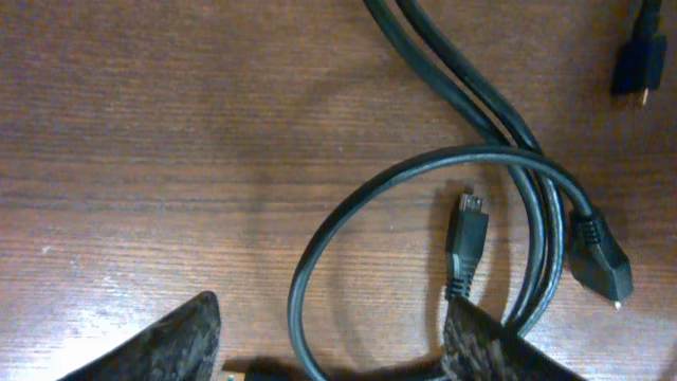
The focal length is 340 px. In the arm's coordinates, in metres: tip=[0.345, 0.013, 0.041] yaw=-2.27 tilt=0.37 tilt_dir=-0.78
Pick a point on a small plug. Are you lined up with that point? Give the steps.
Small plug: at (469, 221)
Going straight down, the gripper lands at: (333, 259)
Gap right in the picture ~ 0.053 m
Gap up in the picture ~ 0.019 m
Picture right, in the arm's axes = (cos(yaw), sin(yaw)) = (cos(-2.27), sin(-2.27)) = (-0.644, -0.765)
Picture up, in the arm's axes = (-sin(yaw), cos(yaw)) = (0.765, -0.644)
Move = gap right * picture right + gap up * picture up = 0.053 * (-0.644, -0.765) + 0.019 * (0.765, -0.644) = (-0.020, -0.053) m
Goal = tip + move = (0.345, 0.013) + (-0.020, -0.053) = (0.325, -0.040) m
Distance to move = sqrt((-0.020)**2 + (-0.053)**2) = 0.057 m
Lined up (within 0.02 m)? 0.057 >= 0.02, so no
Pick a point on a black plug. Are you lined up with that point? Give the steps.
Black plug: at (598, 258)
Going straight down, the gripper lands at: (333, 259)
Gap right in the picture ~ 0.099 m
Gap up in the picture ~ 0.006 m
Picture right, in the arm's axes = (cos(yaw), sin(yaw)) = (cos(-2.27), sin(-2.27)) = (-0.644, -0.765)
Picture up, in the arm's axes = (-sin(yaw), cos(yaw)) = (0.765, -0.644)
Move = gap right * picture right + gap up * picture up = 0.099 * (-0.644, -0.765) + 0.006 * (0.765, -0.644) = (-0.059, -0.080) m
Goal = tip + move = (0.345, 0.013) + (-0.059, -0.080) = (0.286, -0.067) m
Distance to move = sqrt((-0.059)**2 + (-0.080)**2) = 0.099 m
Lined up (within 0.02 m)? 0.099 >= 0.02, so no
